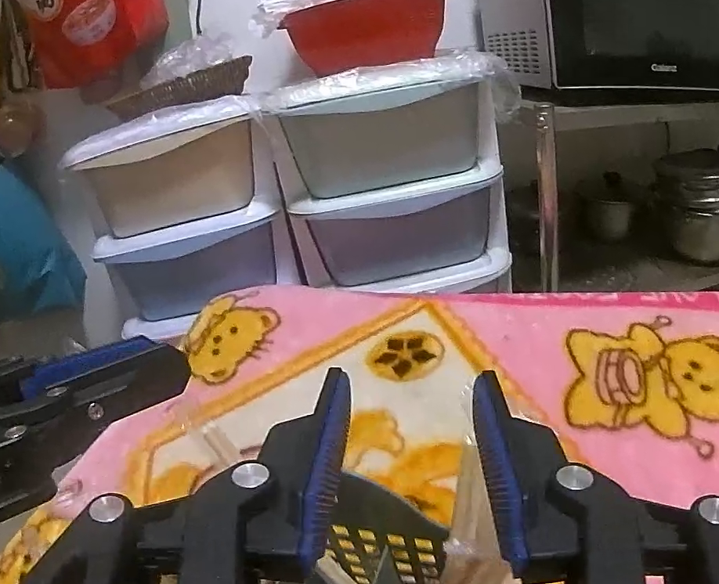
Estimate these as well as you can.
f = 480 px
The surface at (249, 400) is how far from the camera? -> Roughly 52.3 cm.
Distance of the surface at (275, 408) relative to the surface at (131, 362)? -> Roughly 37.1 cm.
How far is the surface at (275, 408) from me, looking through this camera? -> Roughly 50.2 cm.
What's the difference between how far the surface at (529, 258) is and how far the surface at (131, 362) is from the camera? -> Roughly 77.1 cm.
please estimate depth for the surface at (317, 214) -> Roughly 70.8 cm.
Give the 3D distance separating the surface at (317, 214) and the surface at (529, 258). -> Roughly 45.4 cm.
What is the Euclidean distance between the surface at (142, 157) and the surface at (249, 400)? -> Roughly 40.4 cm.
